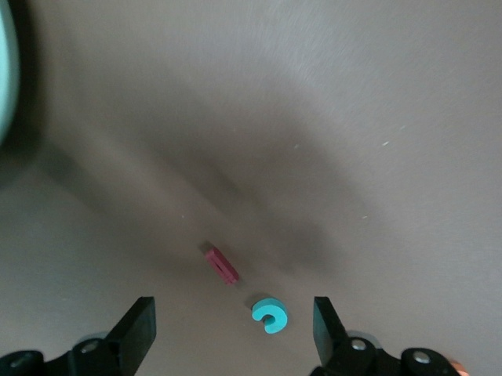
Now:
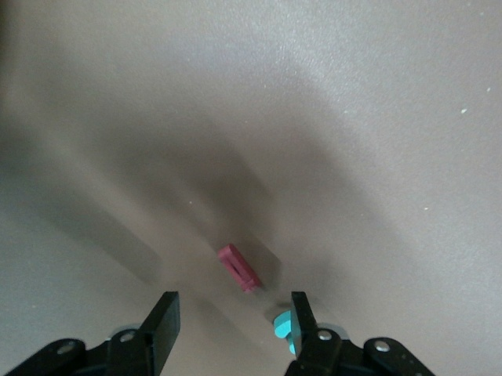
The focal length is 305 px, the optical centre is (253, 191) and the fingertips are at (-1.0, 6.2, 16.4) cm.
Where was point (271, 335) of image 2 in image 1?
[249, 319]
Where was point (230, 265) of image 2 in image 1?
[215, 264]
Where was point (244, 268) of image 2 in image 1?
[226, 266]
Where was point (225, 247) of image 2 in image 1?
[210, 249]
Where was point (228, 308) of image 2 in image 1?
[212, 298]
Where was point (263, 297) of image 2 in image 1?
[243, 288]
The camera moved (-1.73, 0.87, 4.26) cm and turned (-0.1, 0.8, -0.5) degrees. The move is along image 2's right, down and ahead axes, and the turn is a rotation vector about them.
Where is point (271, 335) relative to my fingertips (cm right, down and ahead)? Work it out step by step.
Match in image 1: (249, 319)
Lens distortion: small
Corrected for the turn = (249, 319) rotated by (0.1, -0.8, 0.5) degrees = (244, 318)
Disparity in x = 244 - 271 = -27 px
Pixels from centre = 244 - 253 = -9 px
Depth = (focal length * move right - pixels from centre * move ahead) / disparity = (305 * (-1.73) - (-9) * 4.26) / (-27) = (-527.65 - (-38.34)) / (-27) = -489.31 / (-27) = 18.1 cm
Right of the camera = (x - centre x) * depth / focal length = (271 - 253) * 18.1 / 305 = 1.1 cm
Down from the camera = (y - centre y) * depth / focal length = (335 - 191) * 18.1 / 305 = 8.5 cm
From the fingertips = (right, down, depth) - fingertips = (1.1, 8.5, 18.1) - (-1.0, 6.2, 16.4) = (2.1, 2.3, 1.7) cm
Is that point where the fingertips would close? no
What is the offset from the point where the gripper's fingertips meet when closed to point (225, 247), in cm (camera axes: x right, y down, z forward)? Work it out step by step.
Match in image 1: (210, 249)
Lens distortion: small
Corrected for the turn = (210, 249) rotated by (0.1, -0.8, 0.5) degrees = (205, 248)
Disparity in x = 205 - 225 = -20 px
Pixels from centre = 205 - 253 = -48 px
Depth = (focal length * move right - pixels from centre * move ahead) / disparity = (305 * (-1.73) - (-48) * 4.26) / (-20) = (-527.65 - (-204.48)) / (-20) = -323.17 / (-20) = 16.2 cm
Right of the camera = (x - centre x) * depth / focal length = (225 - 253) * 16.2 / 305 = -1.5 cm
Down from the camera = (y - centre y) * depth / focal length = (247 - 191) * 16.2 / 305 = 3.0 cm
From the fingertips = (right, down, depth) - fingertips = (-1.5, 3.0, 16.2) - (-1.0, 6.2, 16.4) = (-0.5, -3.2, -0.2) cm
Is that point where the fingertips would close? no
